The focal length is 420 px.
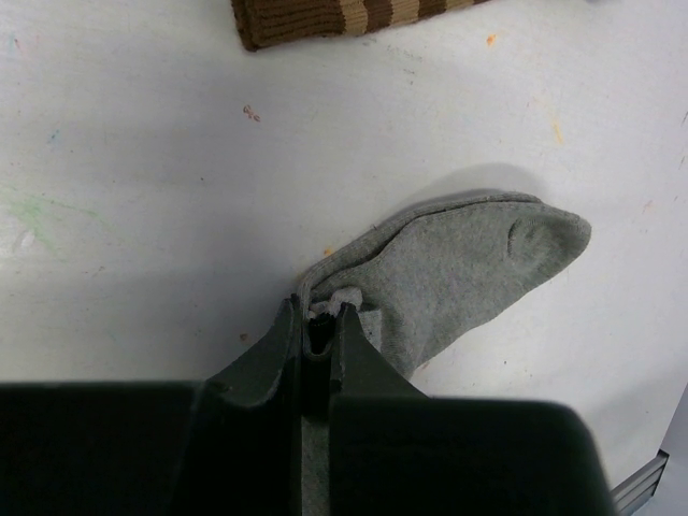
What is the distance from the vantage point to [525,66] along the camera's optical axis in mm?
185

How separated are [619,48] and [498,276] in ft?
0.459

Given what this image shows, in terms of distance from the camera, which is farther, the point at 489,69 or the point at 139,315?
the point at 489,69

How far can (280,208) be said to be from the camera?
0.142 metres

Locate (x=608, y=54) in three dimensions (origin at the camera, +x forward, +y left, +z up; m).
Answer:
(0.218, -0.139, 0.108)

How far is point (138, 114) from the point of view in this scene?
111 mm

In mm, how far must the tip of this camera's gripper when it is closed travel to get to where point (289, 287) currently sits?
16

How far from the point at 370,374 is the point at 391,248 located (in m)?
0.091

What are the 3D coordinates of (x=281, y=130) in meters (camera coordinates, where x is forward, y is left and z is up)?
(0.134, 0.020, 0.041)

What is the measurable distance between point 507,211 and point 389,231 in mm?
62

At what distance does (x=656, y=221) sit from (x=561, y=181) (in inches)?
5.88

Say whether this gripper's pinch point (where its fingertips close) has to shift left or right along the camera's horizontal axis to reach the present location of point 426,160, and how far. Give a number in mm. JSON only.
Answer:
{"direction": "right", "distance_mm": 40}

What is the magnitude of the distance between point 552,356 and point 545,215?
138 mm

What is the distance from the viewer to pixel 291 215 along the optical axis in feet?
0.477

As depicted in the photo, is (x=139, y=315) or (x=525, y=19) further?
(x=525, y=19)

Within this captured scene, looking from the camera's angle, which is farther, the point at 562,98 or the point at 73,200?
the point at 562,98

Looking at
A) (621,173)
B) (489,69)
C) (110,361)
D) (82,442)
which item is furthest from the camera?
(621,173)

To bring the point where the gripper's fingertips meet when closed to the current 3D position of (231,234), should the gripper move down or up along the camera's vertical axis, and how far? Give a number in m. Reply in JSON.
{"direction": "up", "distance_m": 0.026}

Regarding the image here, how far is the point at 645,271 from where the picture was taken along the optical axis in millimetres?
337

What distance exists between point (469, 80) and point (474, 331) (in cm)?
12.9

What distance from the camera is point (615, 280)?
1.020ft

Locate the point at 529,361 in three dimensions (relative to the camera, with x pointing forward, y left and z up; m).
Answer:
(0.275, -0.123, -0.066)

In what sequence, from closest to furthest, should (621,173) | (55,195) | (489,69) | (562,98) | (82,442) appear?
(82,442) < (55,195) < (489,69) < (562,98) < (621,173)

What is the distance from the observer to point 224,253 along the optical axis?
5.37 inches

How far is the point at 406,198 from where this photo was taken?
172 millimetres

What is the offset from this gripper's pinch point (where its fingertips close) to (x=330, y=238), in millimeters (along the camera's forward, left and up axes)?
(8, -1, 26)

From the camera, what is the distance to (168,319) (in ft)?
0.436
